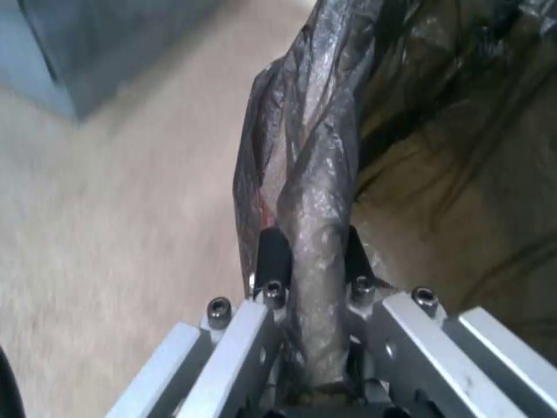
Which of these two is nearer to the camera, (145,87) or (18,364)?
(18,364)

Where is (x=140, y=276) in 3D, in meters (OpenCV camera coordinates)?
(-0.195, 0.069, 0.404)

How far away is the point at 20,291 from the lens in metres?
0.36

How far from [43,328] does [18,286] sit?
6.2cm

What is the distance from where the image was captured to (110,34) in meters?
0.49

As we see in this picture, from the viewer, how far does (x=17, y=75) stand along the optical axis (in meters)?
0.48

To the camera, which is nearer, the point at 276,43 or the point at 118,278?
the point at 118,278

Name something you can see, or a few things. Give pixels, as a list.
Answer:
- trash bin [316, 191]

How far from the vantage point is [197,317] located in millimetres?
388

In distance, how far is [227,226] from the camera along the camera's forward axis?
47.5 cm

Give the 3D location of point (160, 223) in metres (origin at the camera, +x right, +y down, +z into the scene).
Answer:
(-0.184, 0.013, 0.450)

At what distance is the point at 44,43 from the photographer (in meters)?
0.39

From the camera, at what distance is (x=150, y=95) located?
1.976 feet

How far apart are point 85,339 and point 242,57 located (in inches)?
24.35

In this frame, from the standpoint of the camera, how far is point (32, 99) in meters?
0.52

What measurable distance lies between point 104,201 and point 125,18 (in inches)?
10.00

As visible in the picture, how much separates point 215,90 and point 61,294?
1.428ft

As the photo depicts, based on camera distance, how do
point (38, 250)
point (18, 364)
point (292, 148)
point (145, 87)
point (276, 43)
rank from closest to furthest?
point (292, 148) < point (18, 364) < point (38, 250) < point (145, 87) < point (276, 43)
